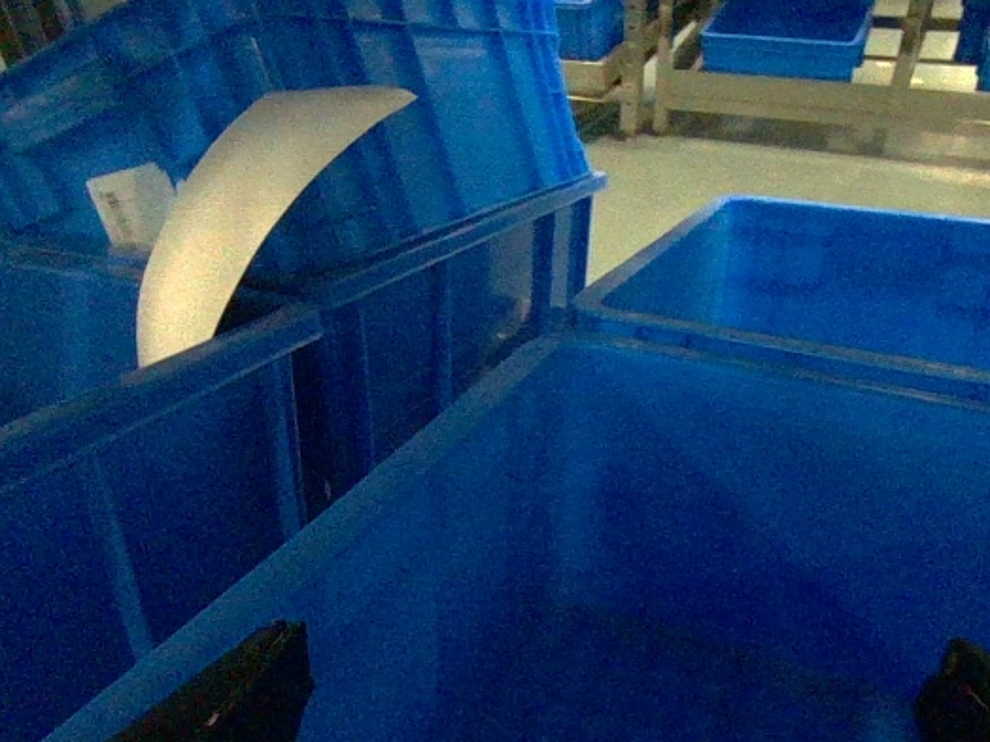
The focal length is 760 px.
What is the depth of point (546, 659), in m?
0.397
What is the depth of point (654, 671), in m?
0.392
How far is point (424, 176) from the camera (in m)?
0.503
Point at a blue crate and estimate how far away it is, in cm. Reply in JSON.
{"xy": [607, 593], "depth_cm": 42.2}
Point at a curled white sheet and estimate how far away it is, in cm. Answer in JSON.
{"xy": [291, 133], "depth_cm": 35.5}
